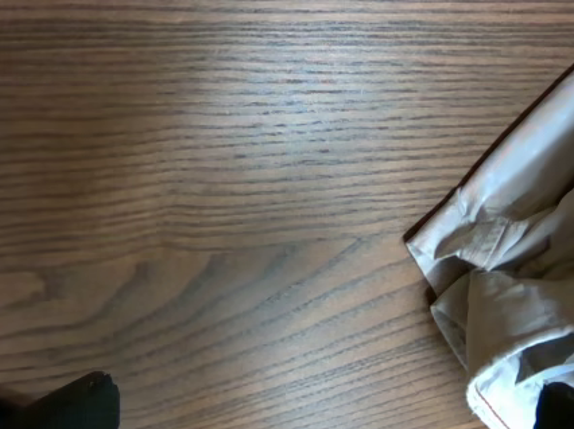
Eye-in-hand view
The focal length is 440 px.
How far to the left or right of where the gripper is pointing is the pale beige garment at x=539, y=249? Maybe 10.7 centimeters right.
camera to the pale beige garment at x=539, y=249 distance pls Roughly 22.3 centimeters from the viewpoint.
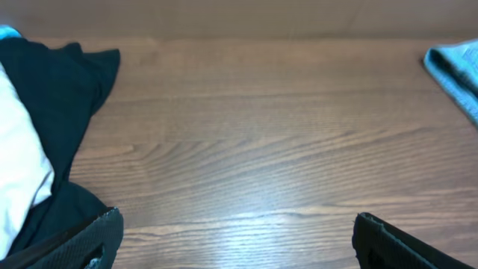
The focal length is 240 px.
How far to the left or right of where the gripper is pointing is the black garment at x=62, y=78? Maybe 29.0 centimeters left.
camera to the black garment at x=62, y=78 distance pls Roughly 39.1 centimeters from the viewpoint.
